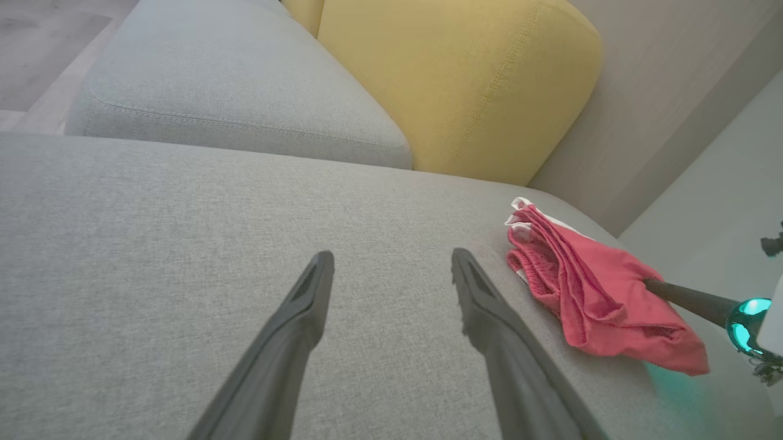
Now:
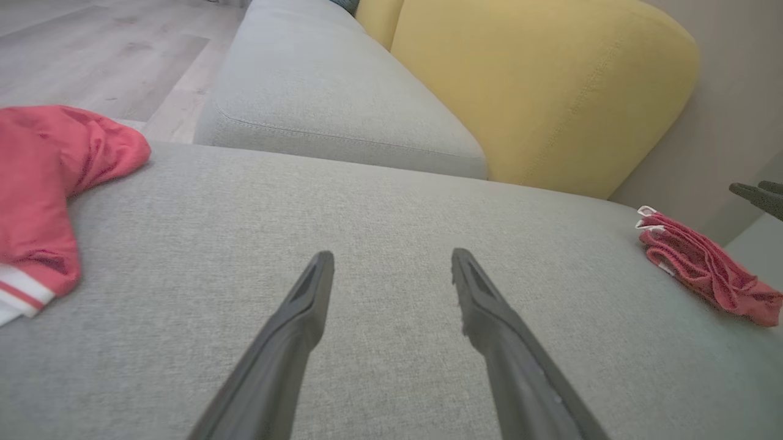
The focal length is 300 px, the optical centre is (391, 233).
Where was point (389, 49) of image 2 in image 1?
[314, 32]
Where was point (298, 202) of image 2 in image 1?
[159, 199]
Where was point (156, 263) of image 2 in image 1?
out of view
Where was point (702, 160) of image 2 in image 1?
[606, 145]
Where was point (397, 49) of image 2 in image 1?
[323, 33]
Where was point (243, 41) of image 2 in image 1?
[134, 17]
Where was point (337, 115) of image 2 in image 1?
[239, 99]
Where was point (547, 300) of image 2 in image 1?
[448, 291]
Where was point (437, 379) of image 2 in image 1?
[306, 398]
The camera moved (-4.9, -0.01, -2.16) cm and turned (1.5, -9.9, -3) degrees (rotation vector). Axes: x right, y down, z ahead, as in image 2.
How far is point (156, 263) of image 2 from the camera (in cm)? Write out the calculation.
Match in image 1: out of view, so can't triangulate
Estimated depth ≈ 18.1 cm
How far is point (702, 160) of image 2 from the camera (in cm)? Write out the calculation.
Match in image 1: (606, 145)
Lens distortion: too large to triangulate
Estimated depth ≈ 58.9 cm
